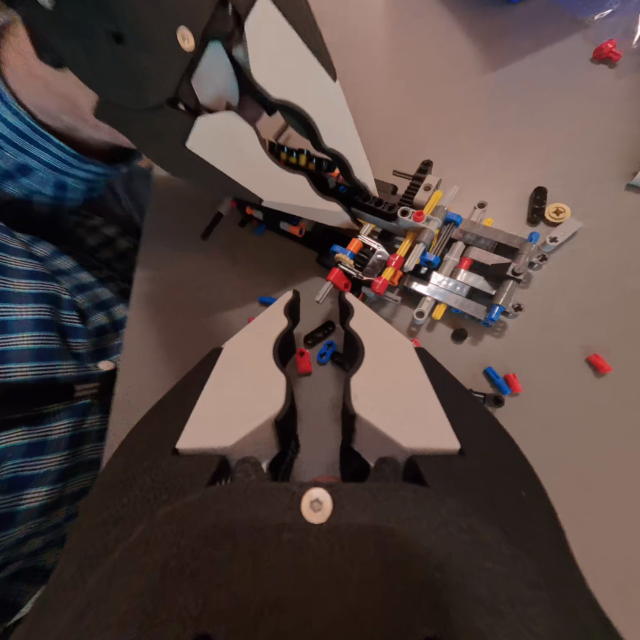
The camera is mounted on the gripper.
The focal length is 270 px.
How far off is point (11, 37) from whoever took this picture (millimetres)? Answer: 126 millimetres
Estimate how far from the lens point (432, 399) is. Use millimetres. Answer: 75 millimetres
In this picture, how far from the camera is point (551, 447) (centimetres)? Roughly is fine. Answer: 14 centimetres
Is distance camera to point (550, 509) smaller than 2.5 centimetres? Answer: no
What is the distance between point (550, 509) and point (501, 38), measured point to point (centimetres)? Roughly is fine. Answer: 30 centimetres
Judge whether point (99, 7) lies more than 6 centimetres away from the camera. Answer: yes
